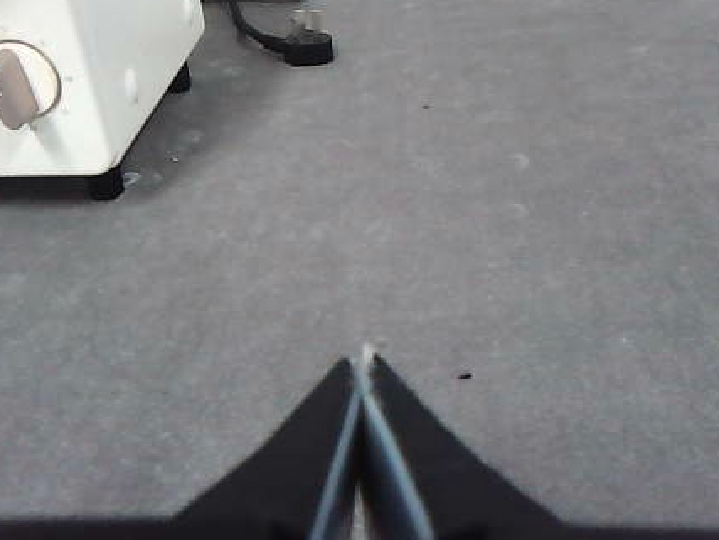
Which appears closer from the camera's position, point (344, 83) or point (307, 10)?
point (344, 83)

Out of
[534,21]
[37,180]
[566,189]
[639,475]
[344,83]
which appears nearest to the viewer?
[639,475]

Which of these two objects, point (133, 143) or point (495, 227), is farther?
point (133, 143)

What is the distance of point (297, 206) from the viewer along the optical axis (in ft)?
1.298

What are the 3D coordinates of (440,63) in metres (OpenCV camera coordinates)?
(0.059, -0.151, 0.545)

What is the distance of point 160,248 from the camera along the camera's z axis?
0.369 m

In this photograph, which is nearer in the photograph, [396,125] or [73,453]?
[73,453]

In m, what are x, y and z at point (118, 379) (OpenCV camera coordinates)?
(-0.093, 0.042, 0.299)

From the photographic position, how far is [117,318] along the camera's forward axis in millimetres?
328

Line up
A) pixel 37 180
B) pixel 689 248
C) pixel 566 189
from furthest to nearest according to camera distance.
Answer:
pixel 37 180, pixel 566 189, pixel 689 248

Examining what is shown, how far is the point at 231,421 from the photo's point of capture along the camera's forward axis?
279 millimetres

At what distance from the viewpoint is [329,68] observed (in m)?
0.546

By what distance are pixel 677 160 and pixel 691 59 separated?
0.153 metres

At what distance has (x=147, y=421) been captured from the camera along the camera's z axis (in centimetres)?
28.1

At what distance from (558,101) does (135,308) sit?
0.298 m

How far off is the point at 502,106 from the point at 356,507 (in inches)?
15.25

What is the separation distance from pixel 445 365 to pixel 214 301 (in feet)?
0.350

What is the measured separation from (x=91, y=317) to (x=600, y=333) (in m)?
0.213

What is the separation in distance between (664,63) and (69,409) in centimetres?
44.3

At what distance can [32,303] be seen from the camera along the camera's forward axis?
33.8 centimetres

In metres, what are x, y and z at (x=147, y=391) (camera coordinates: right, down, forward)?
(-0.080, 0.046, 0.293)

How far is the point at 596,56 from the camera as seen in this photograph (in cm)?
54.0

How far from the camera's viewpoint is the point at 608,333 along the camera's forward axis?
1.006 feet
